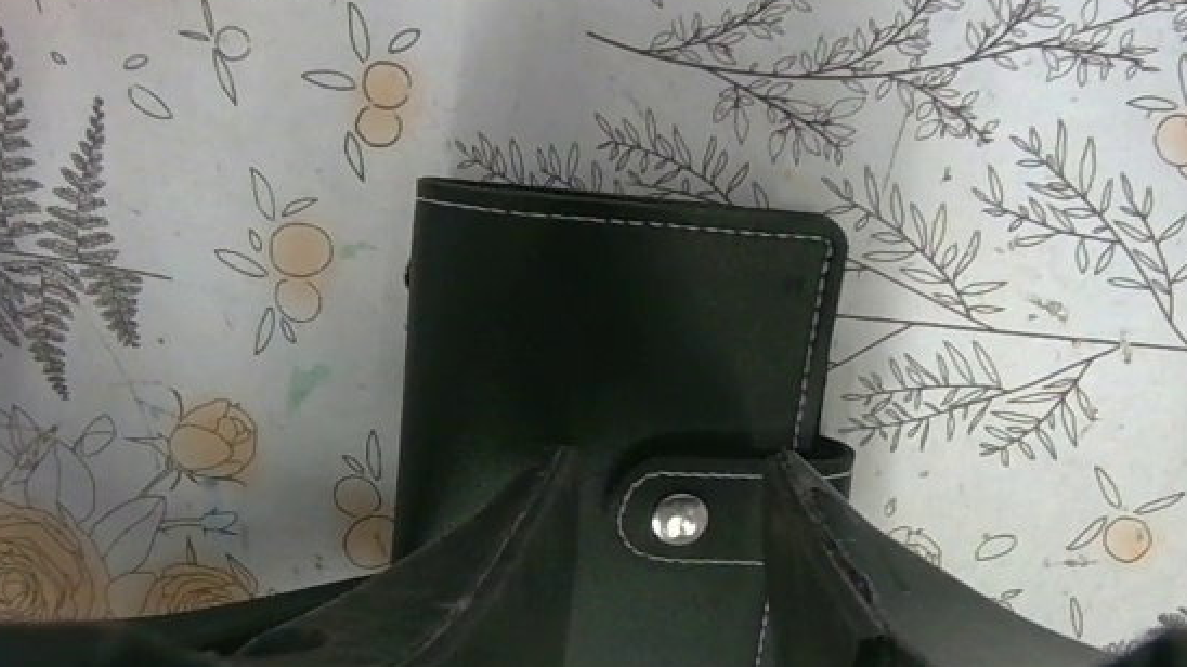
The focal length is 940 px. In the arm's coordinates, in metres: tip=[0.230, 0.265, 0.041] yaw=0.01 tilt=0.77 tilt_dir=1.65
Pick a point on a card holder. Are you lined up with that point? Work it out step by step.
Card holder: pixel (622, 317)
Spot straight below the gripper: (673, 461)
Offset right in the picture ≈ -0.008 m
Offset up in the picture ≈ 0.025 m
Picture right, in the arm's axes = (cos(yaw), sin(yaw)) = (cos(0.01), sin(0.01)) = (1.000, 0.010)
Picture up, in the arm's axes = (-sin(yaw), cos(yaw)) = (-0.010, 1.000)
Move = offset right · picture right + offset up · picture up = -0.008 · (1.000, 0.010) + 0.025 · (-0.010, 1.000) = (-0.008, 0.025) m
Target = tip + move = (0.230, 0.265) + (-0.008, 0.025) = (0.222, 0.290) m
Length of the move = √((-0.008)² + 0.025²) = 0.026 m
Lined up (within 0.02 m)? 0.026 ≥ 0.02, so no
